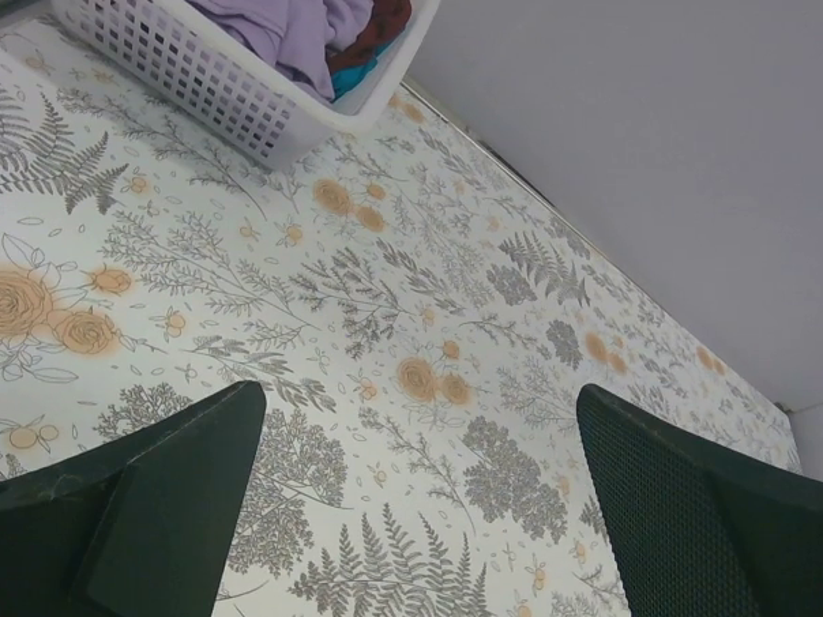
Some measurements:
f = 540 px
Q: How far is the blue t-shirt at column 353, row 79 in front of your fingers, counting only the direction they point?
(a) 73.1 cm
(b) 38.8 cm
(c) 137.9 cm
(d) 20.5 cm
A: b
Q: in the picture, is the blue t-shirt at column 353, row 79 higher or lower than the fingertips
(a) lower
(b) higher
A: b
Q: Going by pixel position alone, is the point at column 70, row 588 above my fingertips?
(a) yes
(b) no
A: b
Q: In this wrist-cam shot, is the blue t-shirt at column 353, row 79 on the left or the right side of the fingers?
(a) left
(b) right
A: a
